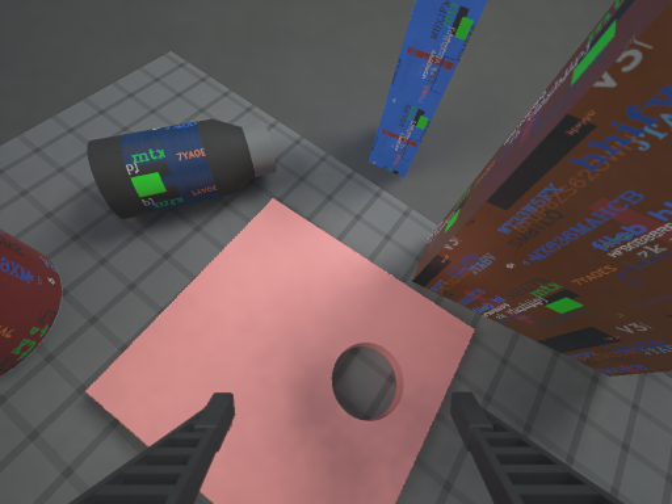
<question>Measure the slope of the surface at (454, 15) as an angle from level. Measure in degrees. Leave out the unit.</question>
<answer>90</answer>
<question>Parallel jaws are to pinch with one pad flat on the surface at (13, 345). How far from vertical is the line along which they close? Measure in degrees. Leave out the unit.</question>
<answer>90</answer>
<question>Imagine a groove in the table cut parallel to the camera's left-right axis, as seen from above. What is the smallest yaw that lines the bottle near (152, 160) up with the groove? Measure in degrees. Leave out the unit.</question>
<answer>21</answer>
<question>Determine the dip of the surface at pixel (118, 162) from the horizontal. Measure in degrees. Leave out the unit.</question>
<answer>21</answer>
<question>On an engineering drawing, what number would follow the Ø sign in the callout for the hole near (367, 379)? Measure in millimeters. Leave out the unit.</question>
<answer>35</answer>
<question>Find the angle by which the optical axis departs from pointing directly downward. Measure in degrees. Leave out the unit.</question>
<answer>26</answer>
